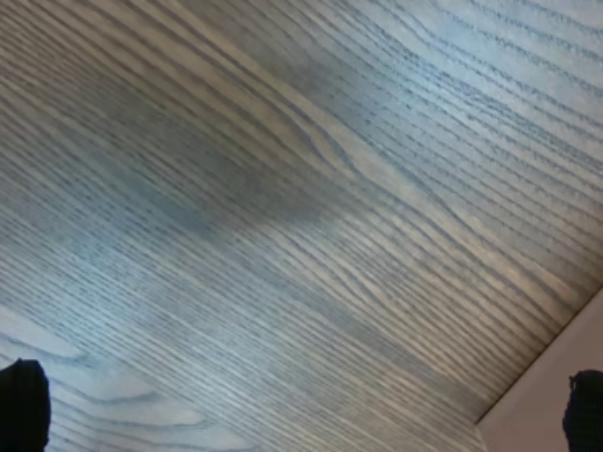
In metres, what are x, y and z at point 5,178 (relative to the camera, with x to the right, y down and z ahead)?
(-0.127, -0.021, 0.227)

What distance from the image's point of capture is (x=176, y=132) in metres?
0.222

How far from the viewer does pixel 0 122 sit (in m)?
0.218

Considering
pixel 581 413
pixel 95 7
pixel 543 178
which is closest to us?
pixel 581 413

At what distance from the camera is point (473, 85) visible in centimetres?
21.9

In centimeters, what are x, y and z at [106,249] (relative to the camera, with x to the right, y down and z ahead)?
(-8.8, 1.0, 24.0)

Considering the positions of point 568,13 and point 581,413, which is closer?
point 581,413

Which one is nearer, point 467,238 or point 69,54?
point 69,54

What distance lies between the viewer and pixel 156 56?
21.1 cm

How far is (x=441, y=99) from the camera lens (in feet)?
0.723

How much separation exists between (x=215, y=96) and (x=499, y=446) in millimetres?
214

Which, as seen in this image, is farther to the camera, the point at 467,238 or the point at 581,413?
the point at 467,238

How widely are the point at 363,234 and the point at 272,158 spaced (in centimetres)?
5.4

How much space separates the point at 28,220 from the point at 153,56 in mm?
93

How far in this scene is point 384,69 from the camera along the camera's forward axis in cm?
21.5

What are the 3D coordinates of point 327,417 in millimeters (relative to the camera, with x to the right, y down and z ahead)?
(14, 99, 279)

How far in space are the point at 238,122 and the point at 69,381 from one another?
155 mm

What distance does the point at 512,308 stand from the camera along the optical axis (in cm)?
25.8

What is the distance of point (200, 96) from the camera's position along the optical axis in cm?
21.7

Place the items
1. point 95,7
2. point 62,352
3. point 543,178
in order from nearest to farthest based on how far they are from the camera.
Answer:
point 95,7, point 543,178, point 62,352

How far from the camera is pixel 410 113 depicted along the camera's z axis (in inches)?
8.74

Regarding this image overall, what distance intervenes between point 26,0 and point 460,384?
263 millimetres

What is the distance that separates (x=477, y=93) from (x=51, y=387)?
0.804 feet
